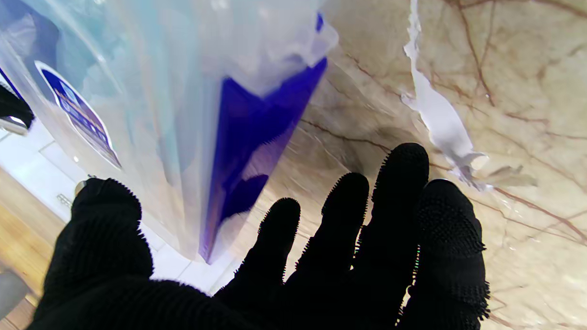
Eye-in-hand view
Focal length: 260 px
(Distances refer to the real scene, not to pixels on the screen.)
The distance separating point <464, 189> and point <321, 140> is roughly 2.8 inches.
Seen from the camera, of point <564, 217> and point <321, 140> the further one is point <321, 140>.
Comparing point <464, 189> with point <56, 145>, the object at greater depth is point <56, 145>.
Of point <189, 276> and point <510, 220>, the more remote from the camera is point <189, 276>.
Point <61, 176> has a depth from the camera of 15.6 inches.
